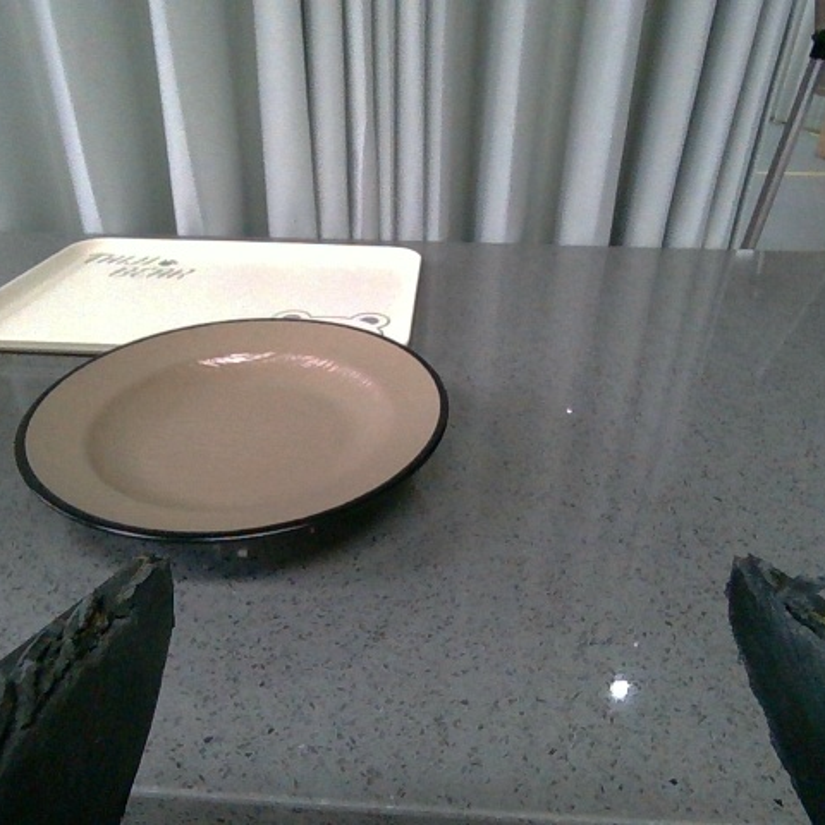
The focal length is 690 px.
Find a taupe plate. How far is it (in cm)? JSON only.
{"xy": [236, 428], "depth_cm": 40.3}
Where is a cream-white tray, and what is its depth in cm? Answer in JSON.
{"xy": [102, 293], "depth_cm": 65.0}
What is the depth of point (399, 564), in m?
0.332
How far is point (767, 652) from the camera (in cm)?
9.0
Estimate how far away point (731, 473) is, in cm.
39.9
